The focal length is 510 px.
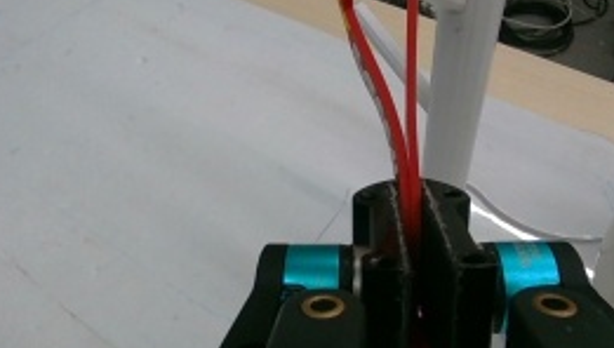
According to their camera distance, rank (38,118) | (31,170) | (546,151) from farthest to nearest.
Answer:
(38,118)
(31,170)
(546,151)

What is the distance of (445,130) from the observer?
0.187 metres

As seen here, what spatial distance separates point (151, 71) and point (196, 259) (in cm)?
15.8

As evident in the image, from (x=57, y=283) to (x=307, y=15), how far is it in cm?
24.8

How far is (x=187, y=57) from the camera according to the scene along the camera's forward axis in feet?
1.194

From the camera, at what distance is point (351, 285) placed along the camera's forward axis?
0.277 ft

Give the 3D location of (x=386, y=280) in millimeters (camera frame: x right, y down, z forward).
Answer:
(13, 17, 79)

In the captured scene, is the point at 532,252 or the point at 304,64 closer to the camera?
the point at 532,252

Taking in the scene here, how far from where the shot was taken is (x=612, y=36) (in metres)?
1.333

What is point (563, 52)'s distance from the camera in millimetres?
1305

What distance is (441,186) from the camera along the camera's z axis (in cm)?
10.9

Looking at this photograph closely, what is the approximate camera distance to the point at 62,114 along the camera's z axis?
33.7 cm

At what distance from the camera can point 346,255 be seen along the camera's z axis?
8.9 centimetres

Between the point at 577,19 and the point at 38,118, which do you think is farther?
the point at 577,19

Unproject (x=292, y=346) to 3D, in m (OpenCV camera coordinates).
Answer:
(-0.002, 0.022, 0.063)

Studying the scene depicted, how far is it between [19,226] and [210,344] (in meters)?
0.131

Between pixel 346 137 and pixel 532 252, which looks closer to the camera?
pixel 532 252

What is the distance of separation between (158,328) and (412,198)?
17.0cm

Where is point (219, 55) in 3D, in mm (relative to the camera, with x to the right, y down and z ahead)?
(-58, -81, 362)

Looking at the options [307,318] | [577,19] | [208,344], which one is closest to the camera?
[307,318]

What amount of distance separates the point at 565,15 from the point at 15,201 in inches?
55.91

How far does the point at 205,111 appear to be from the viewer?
12.81 inches

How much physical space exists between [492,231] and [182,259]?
0.497 feet
